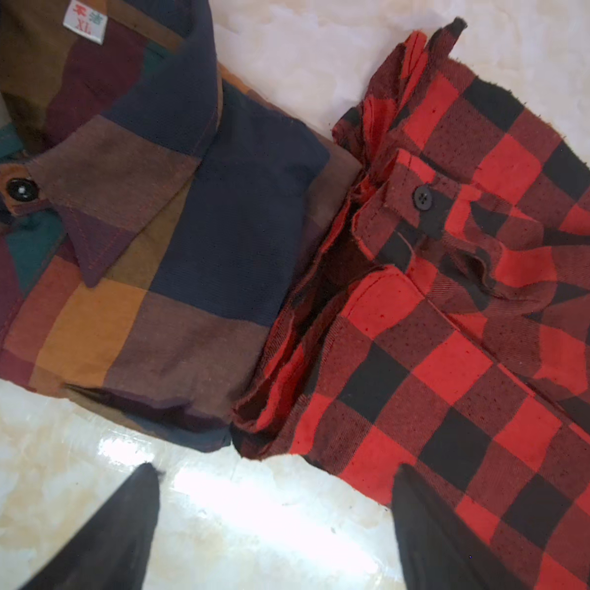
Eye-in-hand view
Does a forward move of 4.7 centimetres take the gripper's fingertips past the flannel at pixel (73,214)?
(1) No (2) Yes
1
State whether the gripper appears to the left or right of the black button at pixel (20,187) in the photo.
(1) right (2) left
1
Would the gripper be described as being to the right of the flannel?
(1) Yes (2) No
1
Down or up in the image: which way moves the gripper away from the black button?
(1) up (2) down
2
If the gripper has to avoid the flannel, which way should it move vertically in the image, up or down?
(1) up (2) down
2
